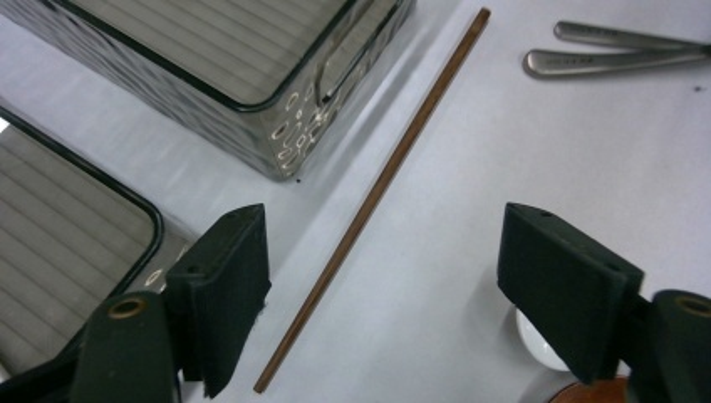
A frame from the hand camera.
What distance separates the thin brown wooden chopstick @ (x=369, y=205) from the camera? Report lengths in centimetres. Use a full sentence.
Seen from the camera, the thin brown wooden chopstick @ (x=369, y=205) lies at a depth of 19.4 cm.
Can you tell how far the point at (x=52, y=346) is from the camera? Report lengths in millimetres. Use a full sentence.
In this image, the depth of the point at (x=52, y=346) is roughly 166 mm.
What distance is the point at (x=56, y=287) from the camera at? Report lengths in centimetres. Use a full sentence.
From the lens, the point at (x=56, y=287) is about 17.3 cm away.
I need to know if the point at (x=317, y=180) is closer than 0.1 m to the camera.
No.
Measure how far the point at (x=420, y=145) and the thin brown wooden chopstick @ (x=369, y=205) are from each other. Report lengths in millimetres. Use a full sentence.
As the crow flies, the point at (x=420, y=145) to the thin brown wooden chopstick @ (x=369, y=205) is 46 mm.
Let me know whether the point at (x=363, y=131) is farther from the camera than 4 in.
Yes.
